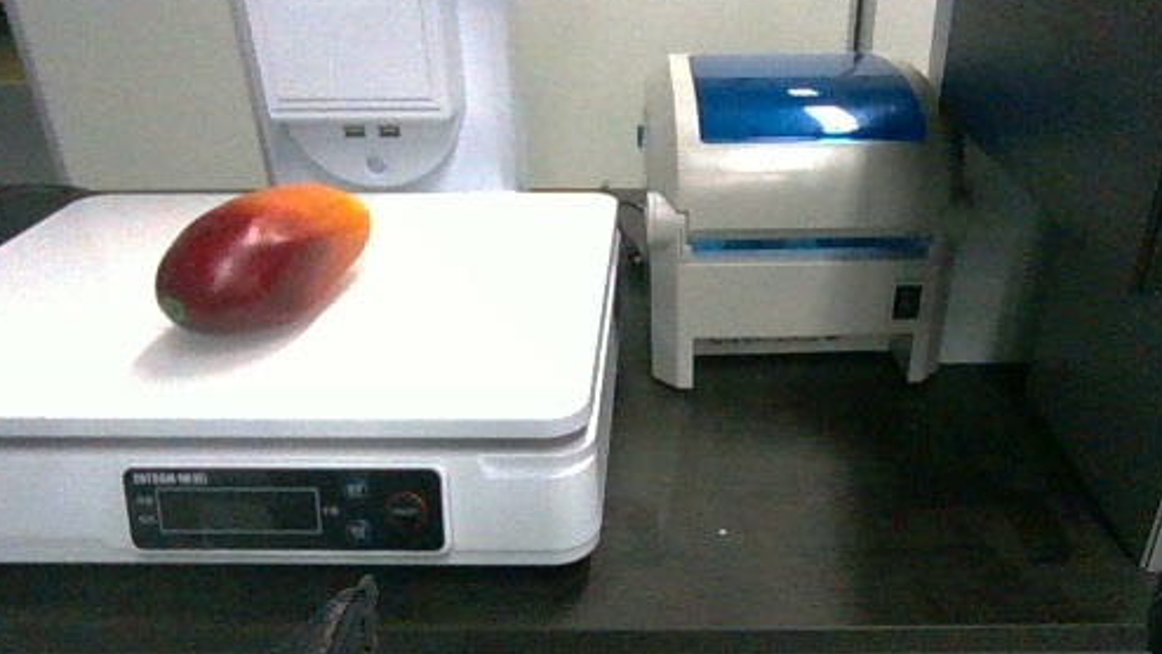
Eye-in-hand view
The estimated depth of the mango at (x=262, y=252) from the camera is 40.6 centimeters.
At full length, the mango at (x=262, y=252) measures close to 9.4 centimeters.
